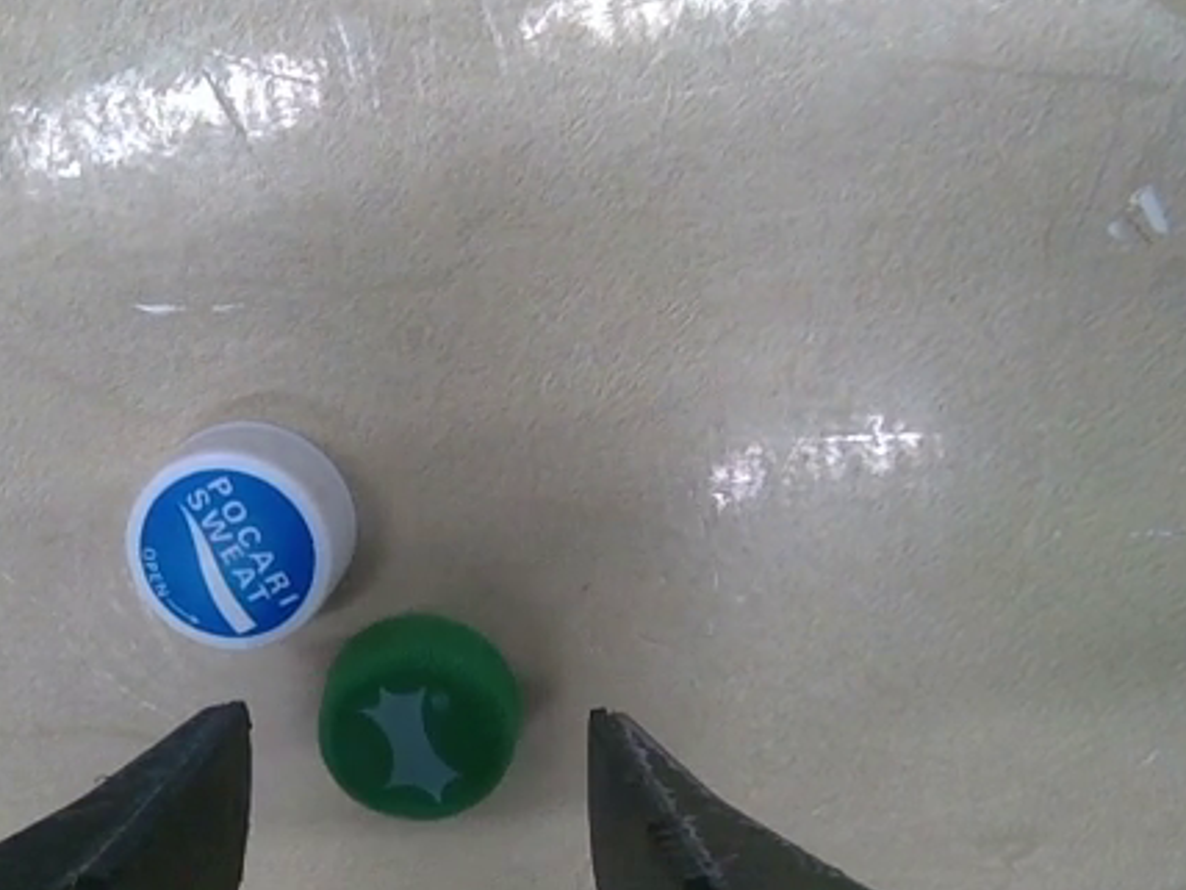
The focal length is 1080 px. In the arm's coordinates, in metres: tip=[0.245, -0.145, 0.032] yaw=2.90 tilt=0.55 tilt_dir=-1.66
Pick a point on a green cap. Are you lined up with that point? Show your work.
Green cap: at (422, 711)
Spot straight below the gripper: (420, 713)
Offset right in the picture ≈ 0.001 m
Offset up in the picture ≈ 0.000 m
Picture right, in the arm's axes = (cos(yaw), sin(yaw)) = (cos(2.90), sin(2.90)) = (-0.971, 0.239)
Picture up, in the arm's axes = (-sin(yaw), cos(yaw)) = (-0.239, -0.971)
Move = offset right * picture right + offset up * picture up = 0.001 * (-0.971, 0.239) + 0.000 * (-0.239, -0.971) = (-0.001, 0.000) m
Target = tip + move = (0.245, -0.145) + (-0.001, 0.000) = (0.244, -0.145) m
Distance to move = sqrt((-0.001)^2 + 0.000^2) = 0.001 m
Lined up (within 0.02 m)? 0.001 < 0.02, so yes
